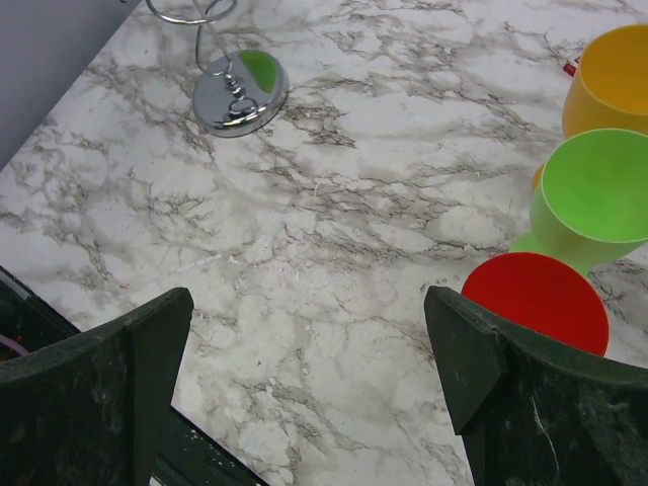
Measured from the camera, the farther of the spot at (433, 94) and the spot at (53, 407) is the spot at (433, 94).
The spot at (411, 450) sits 371 mm from the camera.
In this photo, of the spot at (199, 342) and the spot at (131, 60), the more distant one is the spot at (131, 60).
